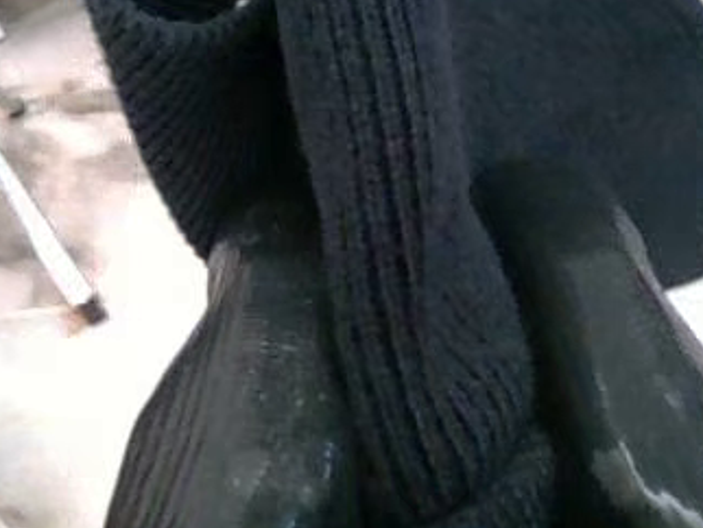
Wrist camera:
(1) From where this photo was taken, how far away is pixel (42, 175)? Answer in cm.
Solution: 117.9 centimeters
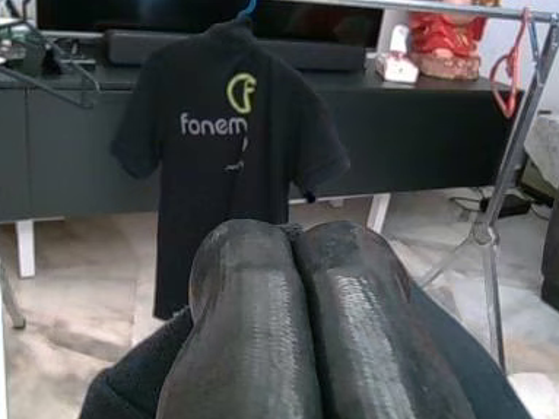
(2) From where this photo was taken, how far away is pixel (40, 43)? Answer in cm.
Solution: 130.9 centimeters
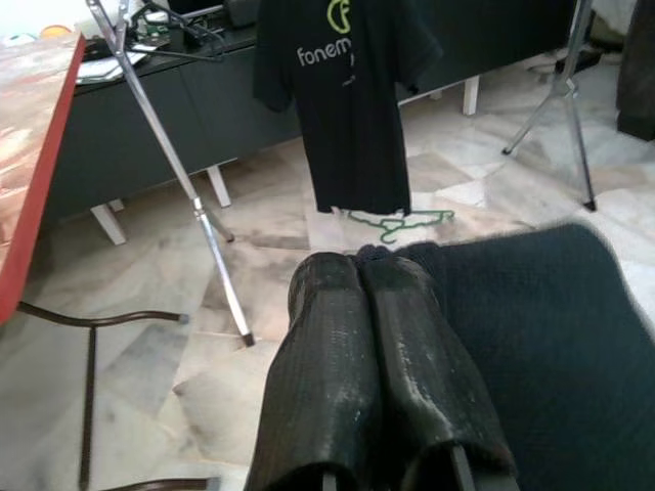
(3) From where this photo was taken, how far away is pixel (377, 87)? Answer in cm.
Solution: 87.2 centimeters
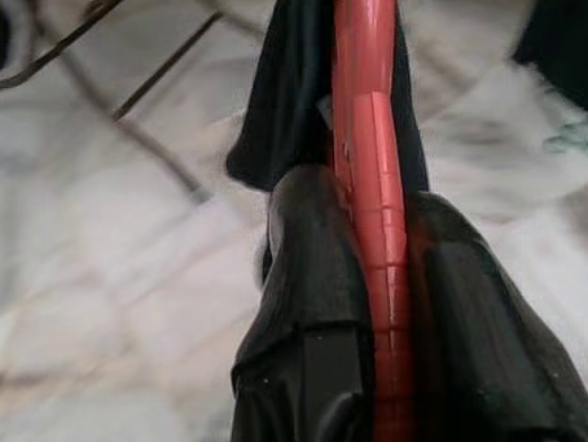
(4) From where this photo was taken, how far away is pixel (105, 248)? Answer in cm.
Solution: 96.0 centimeters
